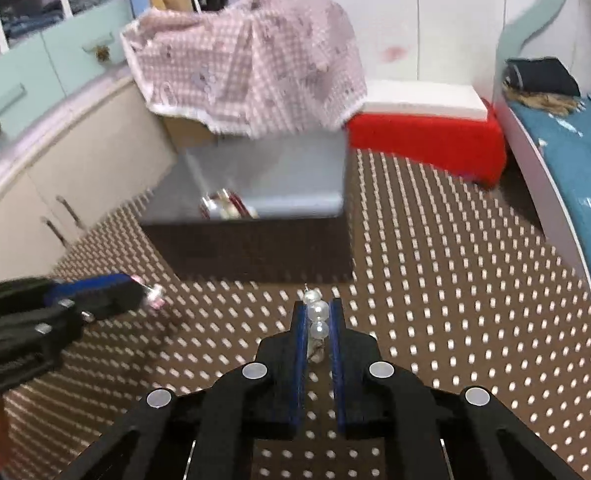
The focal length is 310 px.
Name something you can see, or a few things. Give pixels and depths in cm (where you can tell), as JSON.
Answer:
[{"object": "white slab", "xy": [425, 100], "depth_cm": 107.4}, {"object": "pearl bracelet", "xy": [319, 324]}]

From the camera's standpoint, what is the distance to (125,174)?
839 millimetres

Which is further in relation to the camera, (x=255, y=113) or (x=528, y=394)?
(x=255, y=113)

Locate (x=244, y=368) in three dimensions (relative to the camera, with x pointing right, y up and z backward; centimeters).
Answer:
(-1.5, -3.6, -8.1)

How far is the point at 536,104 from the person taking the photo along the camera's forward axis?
844 millimetres

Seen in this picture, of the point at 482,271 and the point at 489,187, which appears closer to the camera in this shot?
the point at 482,271

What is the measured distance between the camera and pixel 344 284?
0.688 feet

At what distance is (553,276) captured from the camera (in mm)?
169

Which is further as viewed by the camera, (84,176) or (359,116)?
(359,116)

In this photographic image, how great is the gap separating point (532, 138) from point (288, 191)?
100.9cm

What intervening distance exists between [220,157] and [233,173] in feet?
0.064

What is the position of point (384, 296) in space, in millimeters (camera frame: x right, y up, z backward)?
(59, -38, -197)

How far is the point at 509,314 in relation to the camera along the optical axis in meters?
0.164

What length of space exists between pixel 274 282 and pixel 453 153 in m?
1.169

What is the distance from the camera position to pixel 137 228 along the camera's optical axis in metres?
0.307

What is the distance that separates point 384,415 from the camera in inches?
2.63

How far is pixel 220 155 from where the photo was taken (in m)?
0.255

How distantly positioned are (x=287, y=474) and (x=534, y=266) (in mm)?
221
